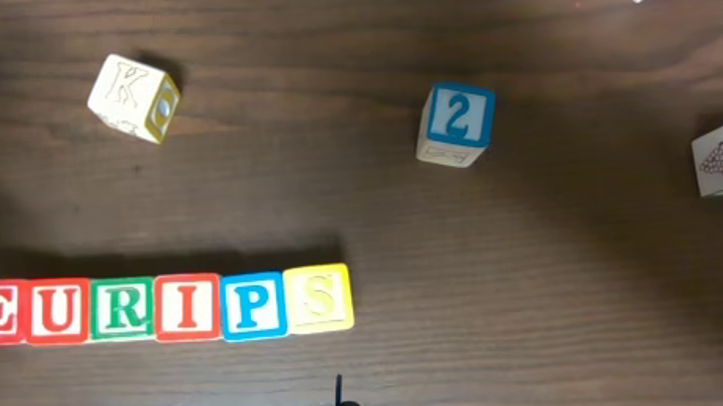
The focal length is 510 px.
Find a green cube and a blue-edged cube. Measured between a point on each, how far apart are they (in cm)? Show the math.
Green cube: pixel (119, 297), depth ≈ 23.4 cm
Blue-edged cube: pixel (254, 320), depth ≈ 23.1 cm
Offset in the image plane ≈ 6.3 cm
Depth offset = 23.4 - 23.1 = 0.3 cm
Distance = √(offset in the image plane² + depth offset²) = √(6.3² + 0.3²) = 6.3 cm
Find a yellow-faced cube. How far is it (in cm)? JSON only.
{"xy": [134, 102], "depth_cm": 24.5}
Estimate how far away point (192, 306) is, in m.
0.23
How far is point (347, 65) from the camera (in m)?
0.28
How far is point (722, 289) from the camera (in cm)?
26.1
